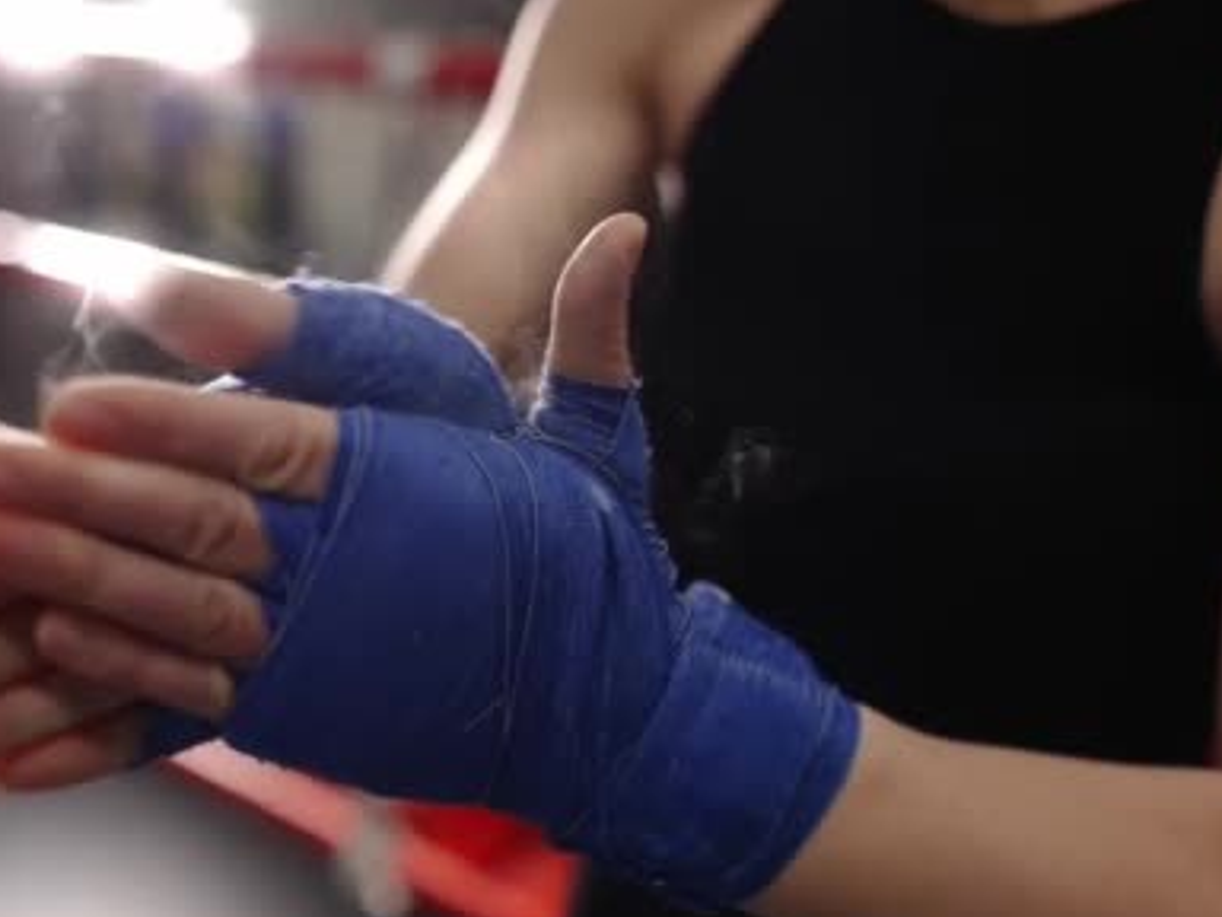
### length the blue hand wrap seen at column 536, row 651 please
15.5 cm.

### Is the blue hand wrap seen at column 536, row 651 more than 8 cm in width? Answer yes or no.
Yes.

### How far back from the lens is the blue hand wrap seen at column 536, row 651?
51.6 cm.

